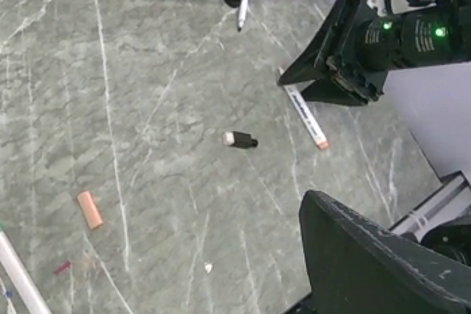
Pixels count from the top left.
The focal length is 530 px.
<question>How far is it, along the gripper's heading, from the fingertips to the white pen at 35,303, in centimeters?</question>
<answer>About 6.9 cm along the axis.</answer>
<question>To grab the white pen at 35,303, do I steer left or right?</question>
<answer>That's left.</answer>
